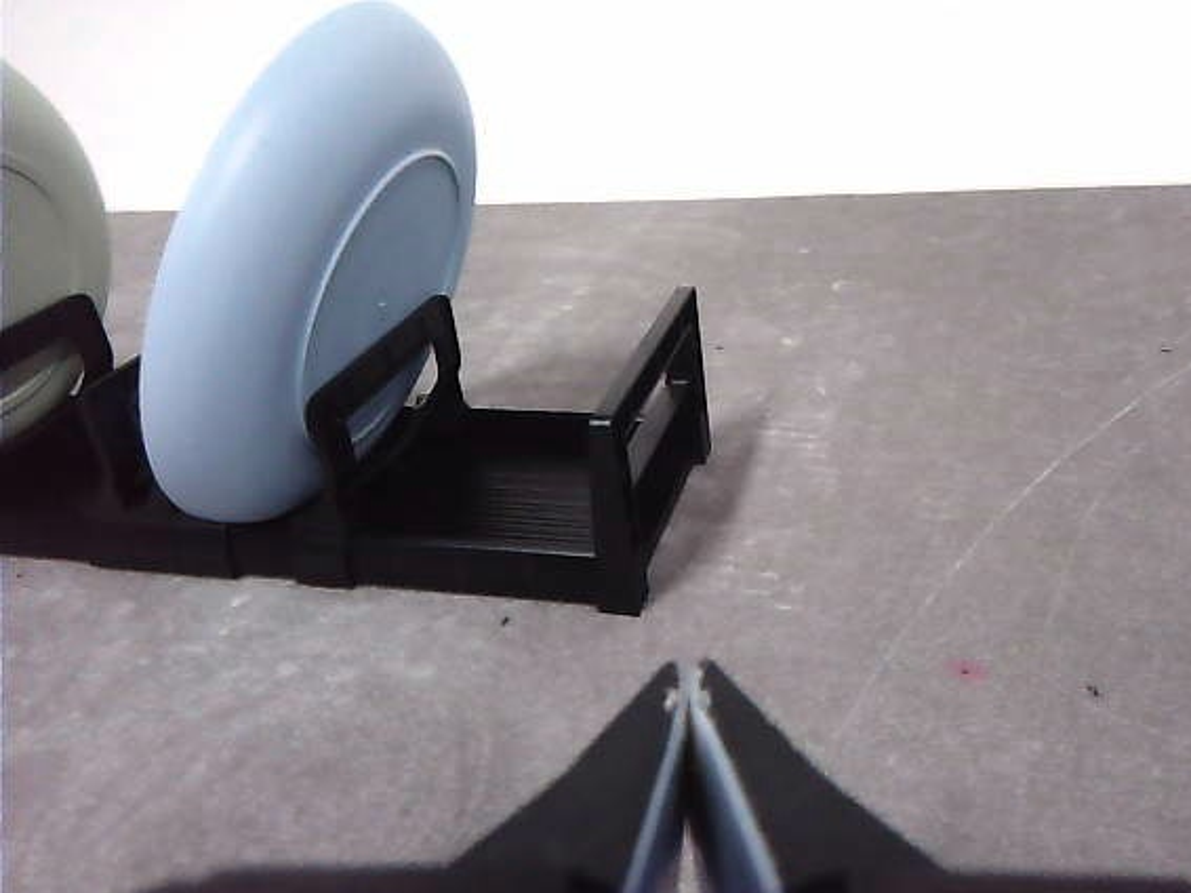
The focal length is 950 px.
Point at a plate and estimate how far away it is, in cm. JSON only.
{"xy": [325, 220], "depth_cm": 29.0}
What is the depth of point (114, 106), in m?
0.860
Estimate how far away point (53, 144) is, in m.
0.419
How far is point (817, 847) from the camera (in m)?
0.082
